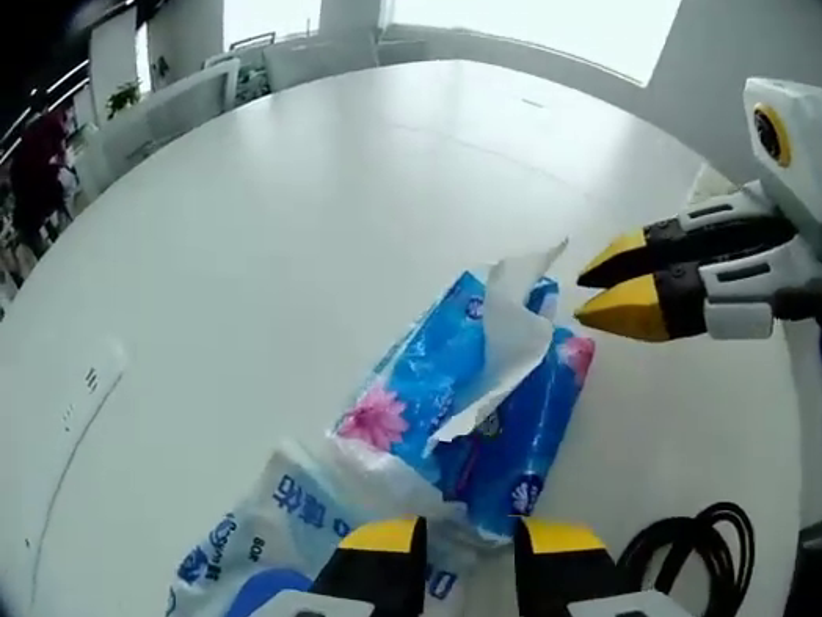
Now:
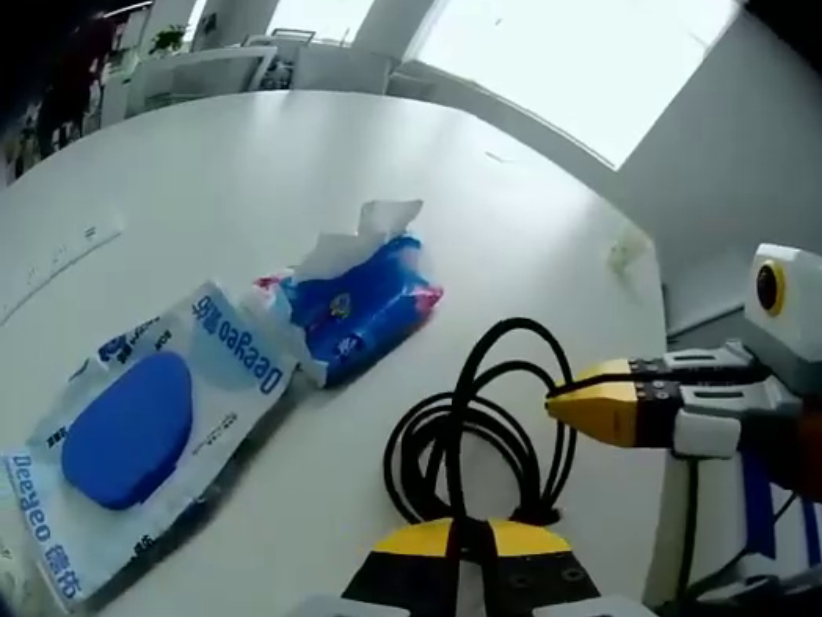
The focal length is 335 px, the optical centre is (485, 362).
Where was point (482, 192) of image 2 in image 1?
[552, 155]
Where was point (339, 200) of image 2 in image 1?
[395, 219]
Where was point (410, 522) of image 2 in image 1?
out of view
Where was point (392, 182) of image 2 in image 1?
[449, 172]
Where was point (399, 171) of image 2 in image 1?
[448, 154]
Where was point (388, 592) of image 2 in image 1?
on the gripper
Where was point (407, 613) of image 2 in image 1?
on the gripper
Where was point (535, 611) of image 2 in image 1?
on the gripper
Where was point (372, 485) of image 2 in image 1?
out of view
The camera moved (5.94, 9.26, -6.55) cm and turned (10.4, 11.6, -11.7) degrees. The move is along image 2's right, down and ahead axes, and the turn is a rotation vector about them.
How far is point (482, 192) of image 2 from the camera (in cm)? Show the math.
In image 1: (552, 155)
Lens distortion: too large to triangulate
Estimated depth ~ 49.8 cm
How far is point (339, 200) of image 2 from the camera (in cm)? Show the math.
In image 1: (395, 219)
Lens distortion: too large to triangulate
Estimated depth ~ 31.9 cm
